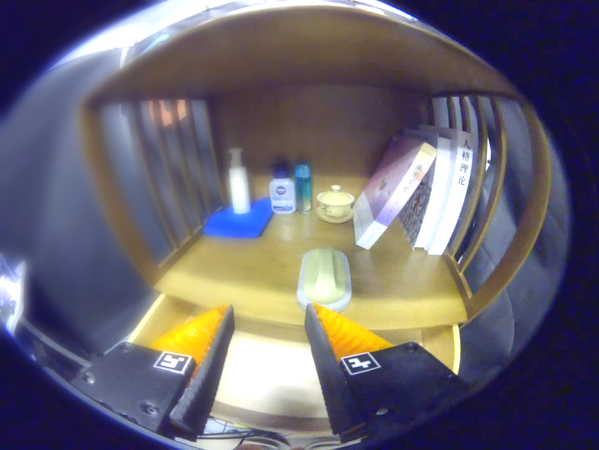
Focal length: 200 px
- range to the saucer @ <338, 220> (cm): 44.8
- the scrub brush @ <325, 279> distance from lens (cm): 24.9
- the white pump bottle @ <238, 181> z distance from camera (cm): 46.0
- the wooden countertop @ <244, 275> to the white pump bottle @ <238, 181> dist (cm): 26.6
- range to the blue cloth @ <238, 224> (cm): 42.1
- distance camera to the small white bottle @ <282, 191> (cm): 46.6
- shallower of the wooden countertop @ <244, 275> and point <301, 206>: wooden countertop @ <244, 275>
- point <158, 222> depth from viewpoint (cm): 99.6
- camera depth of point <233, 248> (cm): 38.0
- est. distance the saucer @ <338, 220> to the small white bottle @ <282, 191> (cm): 15.1
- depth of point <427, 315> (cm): 21.8
